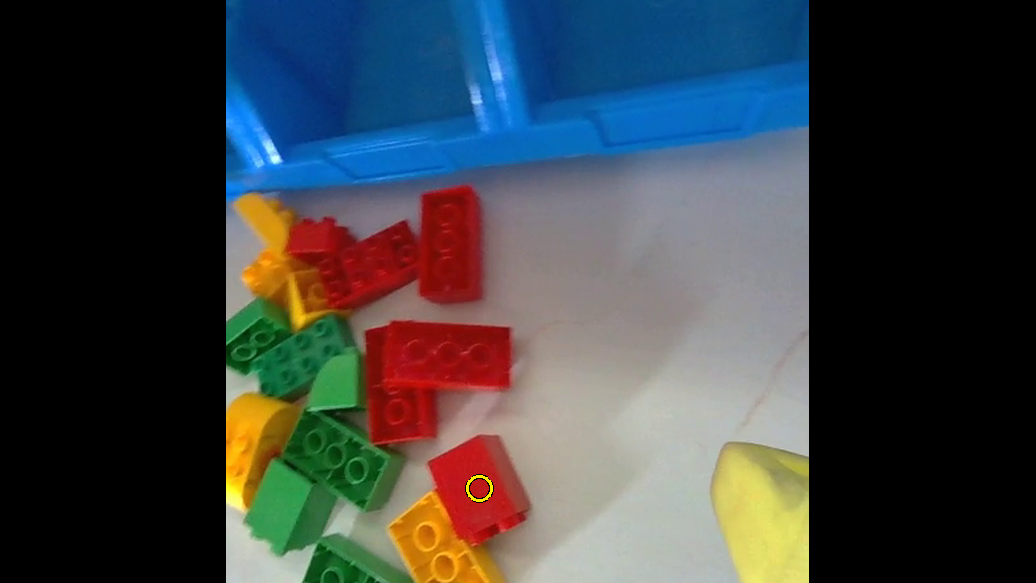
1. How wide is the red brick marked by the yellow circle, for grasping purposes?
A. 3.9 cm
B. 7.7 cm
A
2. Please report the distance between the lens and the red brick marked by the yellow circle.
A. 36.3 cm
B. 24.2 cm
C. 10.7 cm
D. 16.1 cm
B
